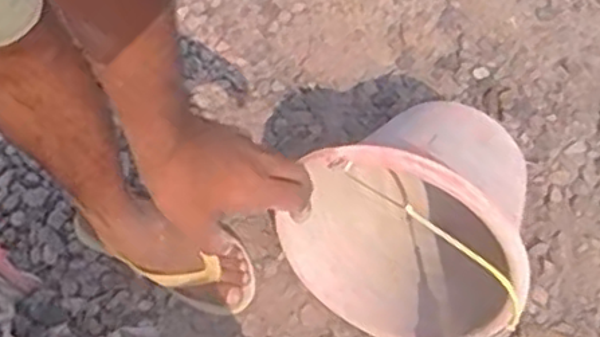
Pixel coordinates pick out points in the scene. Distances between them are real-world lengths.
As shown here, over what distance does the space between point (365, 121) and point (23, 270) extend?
1.655 ft

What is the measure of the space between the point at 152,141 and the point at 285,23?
752mm

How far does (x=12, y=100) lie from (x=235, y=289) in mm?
392

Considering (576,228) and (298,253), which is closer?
(298,253)

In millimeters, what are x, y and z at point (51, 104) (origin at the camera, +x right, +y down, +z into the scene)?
(-221, -57, 715)

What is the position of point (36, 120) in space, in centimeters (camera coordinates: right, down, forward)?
(-23.7, -4.3, 72.4)

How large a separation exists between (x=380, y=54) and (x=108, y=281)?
0.54 m

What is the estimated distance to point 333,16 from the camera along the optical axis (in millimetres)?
1263

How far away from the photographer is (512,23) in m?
1.26

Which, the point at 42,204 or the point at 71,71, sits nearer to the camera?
the point at 71,71

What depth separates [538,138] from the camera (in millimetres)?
1142

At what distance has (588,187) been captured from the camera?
1.11 m

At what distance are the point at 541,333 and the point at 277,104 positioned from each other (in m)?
0.48

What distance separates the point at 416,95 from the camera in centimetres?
116.9

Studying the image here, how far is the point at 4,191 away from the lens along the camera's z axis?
42.08 inches

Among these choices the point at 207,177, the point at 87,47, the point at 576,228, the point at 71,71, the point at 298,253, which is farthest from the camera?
the point at 576,228

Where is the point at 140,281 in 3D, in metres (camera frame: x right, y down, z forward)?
(-0.200, 0.141, 0.993)

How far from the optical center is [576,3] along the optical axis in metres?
1.28

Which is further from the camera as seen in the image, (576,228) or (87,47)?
(576,228)

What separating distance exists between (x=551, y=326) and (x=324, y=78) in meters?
0.48

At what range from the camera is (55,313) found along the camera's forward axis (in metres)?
0.98

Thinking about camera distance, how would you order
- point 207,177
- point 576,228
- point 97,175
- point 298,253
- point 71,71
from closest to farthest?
point 207,177 < point 71,71 < point 97,175 < point 298,253 < point 576,228

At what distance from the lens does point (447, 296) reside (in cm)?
100.8
